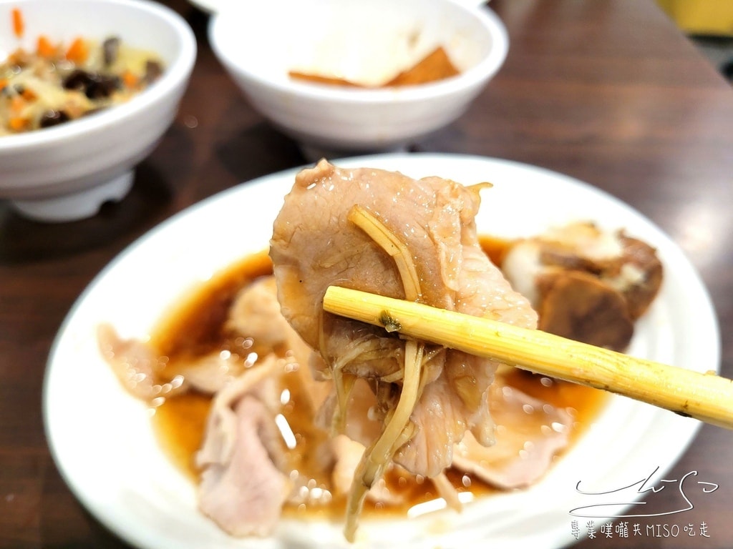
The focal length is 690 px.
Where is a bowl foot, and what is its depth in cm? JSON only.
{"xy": [77, 201], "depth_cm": 29.7}
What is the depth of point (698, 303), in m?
0.234
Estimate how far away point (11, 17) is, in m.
0.334
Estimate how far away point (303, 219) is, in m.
0.182
